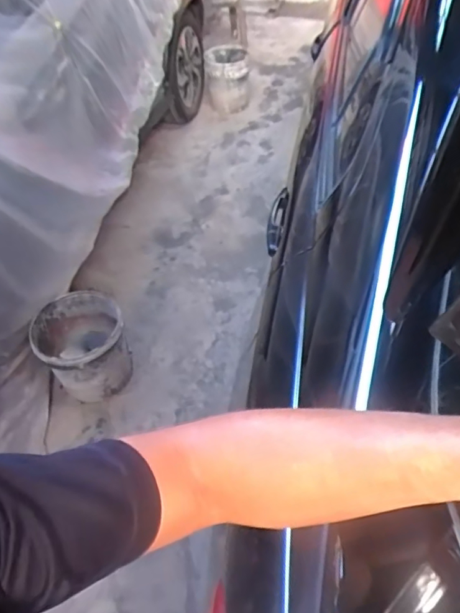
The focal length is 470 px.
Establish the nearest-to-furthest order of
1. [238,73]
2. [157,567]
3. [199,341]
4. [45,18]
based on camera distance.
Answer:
[157,567]
[45,18]
[199,341]
[238,73]

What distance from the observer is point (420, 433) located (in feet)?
0.86

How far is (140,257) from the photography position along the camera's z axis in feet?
7.10

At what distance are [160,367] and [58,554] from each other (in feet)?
4.96

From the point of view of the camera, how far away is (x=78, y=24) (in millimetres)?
1559

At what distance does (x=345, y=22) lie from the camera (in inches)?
51.70

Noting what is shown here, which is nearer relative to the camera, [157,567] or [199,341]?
[157,567]

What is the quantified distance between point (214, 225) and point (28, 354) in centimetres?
104.2

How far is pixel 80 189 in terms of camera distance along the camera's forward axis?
1493 mm

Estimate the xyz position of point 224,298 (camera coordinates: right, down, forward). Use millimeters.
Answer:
(-25, -35, 1970)

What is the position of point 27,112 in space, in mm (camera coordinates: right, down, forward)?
(-573, -550, 1337)

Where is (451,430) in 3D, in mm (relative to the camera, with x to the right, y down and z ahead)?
(118, 66, 251)

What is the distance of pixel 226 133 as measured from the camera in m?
2.62

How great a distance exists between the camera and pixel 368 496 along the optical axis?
0.28 meters

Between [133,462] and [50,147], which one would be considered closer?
[133,462]

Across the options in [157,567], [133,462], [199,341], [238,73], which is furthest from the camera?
[238,73]

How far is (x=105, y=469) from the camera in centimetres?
30.3

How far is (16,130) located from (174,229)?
0.96m

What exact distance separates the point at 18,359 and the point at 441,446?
146.0cm

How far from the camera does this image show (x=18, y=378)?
59.04 inches

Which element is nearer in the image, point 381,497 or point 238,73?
point 381,497

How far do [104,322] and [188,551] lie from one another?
789 millimetres

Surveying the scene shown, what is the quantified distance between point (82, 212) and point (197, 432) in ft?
4.41
